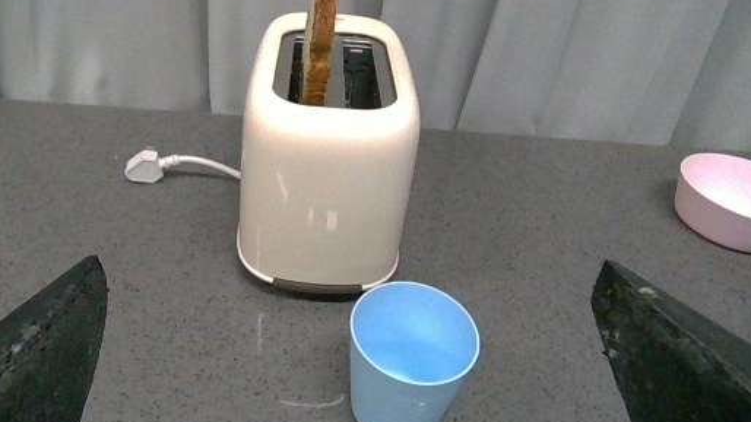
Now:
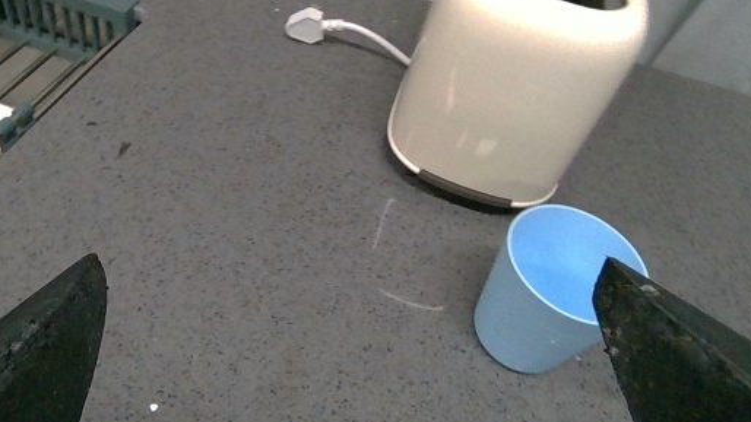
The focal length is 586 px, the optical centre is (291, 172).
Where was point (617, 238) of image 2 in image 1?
[446, 299]
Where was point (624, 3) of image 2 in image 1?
[395, 97]
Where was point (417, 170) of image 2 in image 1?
[271, 279]
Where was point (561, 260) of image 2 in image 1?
[409, 330]
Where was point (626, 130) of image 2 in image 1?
[448, 192]
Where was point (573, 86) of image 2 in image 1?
[375, 176]
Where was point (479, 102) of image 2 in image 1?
[304, 208]
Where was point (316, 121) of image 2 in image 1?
[170, 257]
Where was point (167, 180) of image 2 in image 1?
hidden
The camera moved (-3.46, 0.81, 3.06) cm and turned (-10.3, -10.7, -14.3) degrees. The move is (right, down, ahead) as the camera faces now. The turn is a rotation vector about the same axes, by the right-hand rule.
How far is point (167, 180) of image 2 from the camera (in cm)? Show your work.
Match in image 1: hidden, so can't triangulate
Depth ≈ 43.4 cm
